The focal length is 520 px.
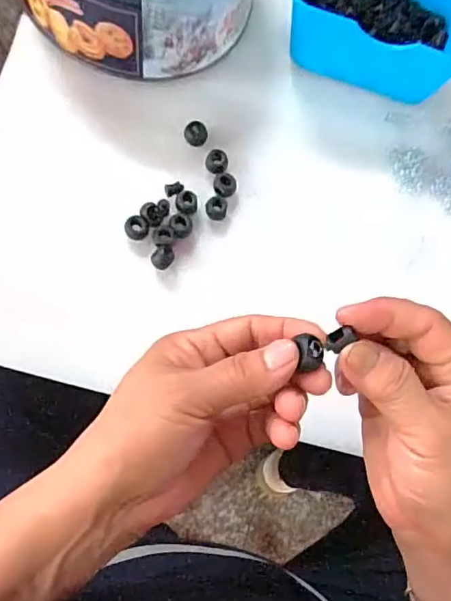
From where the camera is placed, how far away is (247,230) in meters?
0.44

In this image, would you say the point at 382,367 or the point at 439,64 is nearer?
the point at 382,367

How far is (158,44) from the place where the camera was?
0.43 meters

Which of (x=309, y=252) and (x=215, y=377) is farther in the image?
(x=309, y=252)

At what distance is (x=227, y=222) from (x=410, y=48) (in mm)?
188

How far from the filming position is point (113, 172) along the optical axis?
43.8 cm

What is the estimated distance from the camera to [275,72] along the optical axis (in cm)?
47.5

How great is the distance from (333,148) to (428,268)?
130mm

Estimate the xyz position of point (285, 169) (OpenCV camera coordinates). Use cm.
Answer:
(5.1, -10.3, 45.7)

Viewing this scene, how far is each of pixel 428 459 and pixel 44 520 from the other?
17.5 centimetres

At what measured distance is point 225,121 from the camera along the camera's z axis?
0.45 metres

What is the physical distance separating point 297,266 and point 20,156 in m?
0.22

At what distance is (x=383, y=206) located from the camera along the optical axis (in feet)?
1.50

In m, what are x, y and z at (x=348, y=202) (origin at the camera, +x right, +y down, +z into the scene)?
(0.105, -0.079, 0.458)

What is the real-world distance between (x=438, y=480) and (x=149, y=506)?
0.13 m

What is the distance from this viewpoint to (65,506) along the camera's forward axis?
0.22m

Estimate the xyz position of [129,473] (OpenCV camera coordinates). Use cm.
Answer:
(-4.2, 7.5, 21.5)

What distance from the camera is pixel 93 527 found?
22.2cm

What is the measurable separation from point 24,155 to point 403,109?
0.31 metres

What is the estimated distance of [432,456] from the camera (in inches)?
8.49

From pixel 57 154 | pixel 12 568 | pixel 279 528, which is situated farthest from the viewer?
pixel 279 528

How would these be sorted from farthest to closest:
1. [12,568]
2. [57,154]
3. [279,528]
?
[279,528]
[57,154]
[12,568]

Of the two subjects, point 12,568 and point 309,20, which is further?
point 309,20
